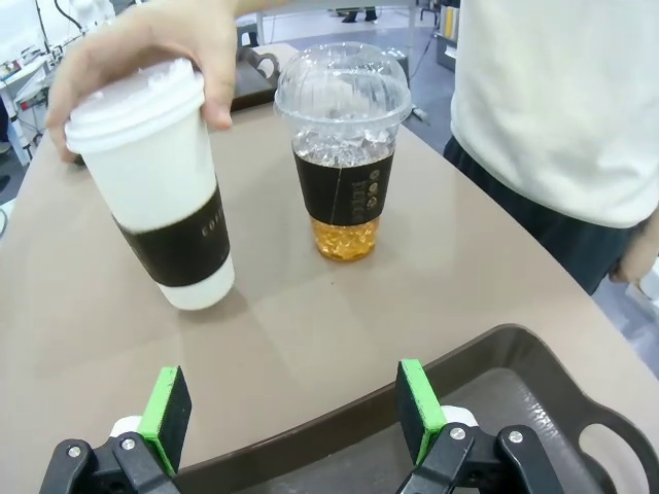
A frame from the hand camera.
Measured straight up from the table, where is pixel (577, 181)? 3 cm
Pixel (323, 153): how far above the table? 12 cm
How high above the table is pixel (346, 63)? 17 cm
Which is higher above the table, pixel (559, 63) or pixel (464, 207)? pixel (559, 63)
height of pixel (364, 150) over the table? 12 cm
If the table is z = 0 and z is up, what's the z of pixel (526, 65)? 13 cm
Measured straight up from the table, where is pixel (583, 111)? 11 cm
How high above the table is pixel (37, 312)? 0 cm
